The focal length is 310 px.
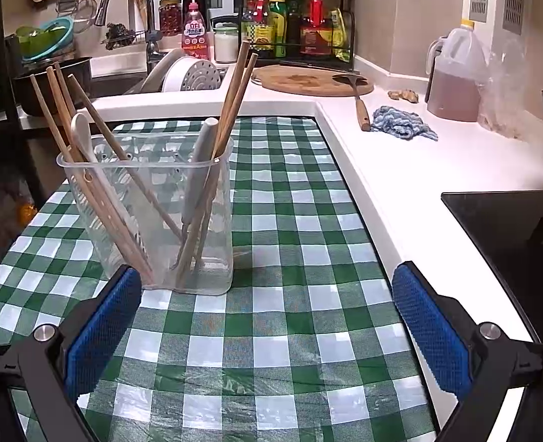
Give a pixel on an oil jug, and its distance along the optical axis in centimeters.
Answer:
[458,79], 55.6 centimeters

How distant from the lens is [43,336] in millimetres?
64

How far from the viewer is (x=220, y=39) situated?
98.7 cm

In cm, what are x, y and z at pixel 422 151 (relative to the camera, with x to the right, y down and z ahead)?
(25.5, -11.0, 46.8)

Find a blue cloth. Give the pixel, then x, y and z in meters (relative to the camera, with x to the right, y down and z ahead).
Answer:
(402, 124), at (0.239, -0.168, 0.506)

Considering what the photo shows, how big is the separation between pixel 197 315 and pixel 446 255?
0.25 m

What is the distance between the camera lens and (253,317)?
0.29m

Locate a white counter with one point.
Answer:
(417, 165)

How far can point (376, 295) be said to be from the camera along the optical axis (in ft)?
1.01

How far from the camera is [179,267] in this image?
0.29 meters

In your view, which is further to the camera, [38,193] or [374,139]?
[38,193]

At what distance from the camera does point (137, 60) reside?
105.4 cm

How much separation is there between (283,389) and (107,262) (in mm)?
210

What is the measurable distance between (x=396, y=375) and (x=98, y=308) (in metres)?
0.25

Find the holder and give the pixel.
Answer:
(160, 220)

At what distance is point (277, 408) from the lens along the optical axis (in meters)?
0.22

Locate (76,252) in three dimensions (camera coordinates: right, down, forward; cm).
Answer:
(-24.6, 4.7, 33.6)

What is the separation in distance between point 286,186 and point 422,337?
1.291 ft

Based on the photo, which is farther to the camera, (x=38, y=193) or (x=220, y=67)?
(x=220, y=67)

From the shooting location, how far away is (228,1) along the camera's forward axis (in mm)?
1026

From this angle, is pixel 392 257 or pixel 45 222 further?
pixel 45 222

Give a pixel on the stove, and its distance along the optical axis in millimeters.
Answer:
[510, 247], 273 millimeters
